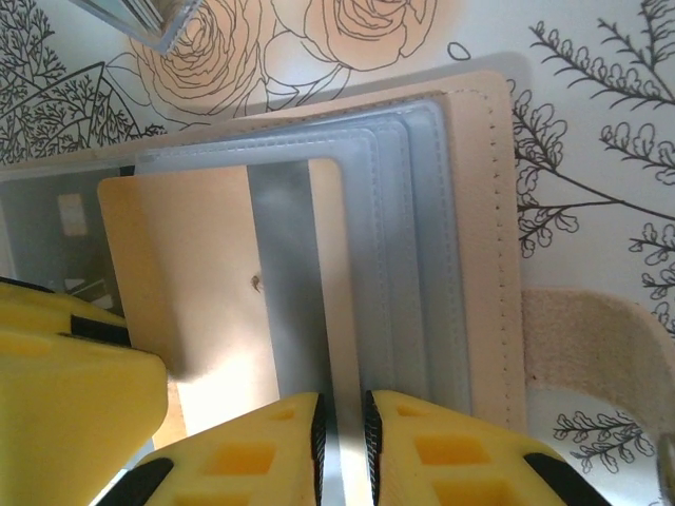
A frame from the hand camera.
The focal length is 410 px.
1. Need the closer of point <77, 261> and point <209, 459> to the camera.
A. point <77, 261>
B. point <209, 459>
B
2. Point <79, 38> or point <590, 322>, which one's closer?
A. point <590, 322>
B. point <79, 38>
A
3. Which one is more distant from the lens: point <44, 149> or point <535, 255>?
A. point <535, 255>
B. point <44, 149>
B
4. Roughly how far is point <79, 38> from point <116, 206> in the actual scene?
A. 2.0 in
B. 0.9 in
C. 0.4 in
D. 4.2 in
A
